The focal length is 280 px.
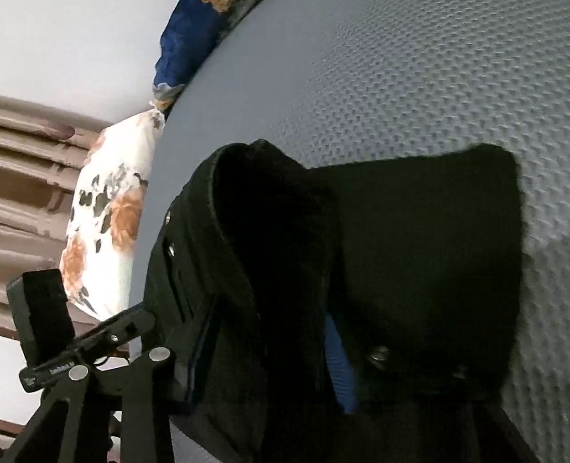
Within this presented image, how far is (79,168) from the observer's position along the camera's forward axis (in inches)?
33.98

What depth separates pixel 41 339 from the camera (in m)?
0.166

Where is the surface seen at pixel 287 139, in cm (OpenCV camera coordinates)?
(0.2, -6.5, 19.0)

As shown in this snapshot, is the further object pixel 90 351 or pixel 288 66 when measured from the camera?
pixel 288 66

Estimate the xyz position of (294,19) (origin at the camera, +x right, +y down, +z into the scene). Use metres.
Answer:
(0.013, -0.212, 0.224)

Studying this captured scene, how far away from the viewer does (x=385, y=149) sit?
12.4cm

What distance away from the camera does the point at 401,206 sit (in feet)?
0.359

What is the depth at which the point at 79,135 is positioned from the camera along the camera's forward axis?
849 mm

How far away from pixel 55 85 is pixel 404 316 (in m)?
1.140

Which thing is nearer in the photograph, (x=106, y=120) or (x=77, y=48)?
(x=77, y=48)

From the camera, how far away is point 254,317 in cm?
11.3

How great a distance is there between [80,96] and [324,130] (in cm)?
103.9

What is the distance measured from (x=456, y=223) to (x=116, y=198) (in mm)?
747

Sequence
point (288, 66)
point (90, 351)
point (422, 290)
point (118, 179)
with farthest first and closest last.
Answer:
1. point (118, 179)
2. point (288, 66)
3. point (90, 351)
4. point (422, 290)

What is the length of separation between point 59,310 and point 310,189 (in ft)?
0.915

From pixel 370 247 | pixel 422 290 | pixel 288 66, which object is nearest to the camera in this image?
pixel 422 290

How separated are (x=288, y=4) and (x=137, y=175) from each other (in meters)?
0.561

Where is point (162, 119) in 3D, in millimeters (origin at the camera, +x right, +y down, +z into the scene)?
(-327, -305, 665)

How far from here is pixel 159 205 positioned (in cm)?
46.6

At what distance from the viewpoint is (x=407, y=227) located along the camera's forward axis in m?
0.105

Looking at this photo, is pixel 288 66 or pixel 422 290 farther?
pixel 288 66

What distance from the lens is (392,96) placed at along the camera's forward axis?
0.406 ft

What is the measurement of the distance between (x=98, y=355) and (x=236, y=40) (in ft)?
1.432
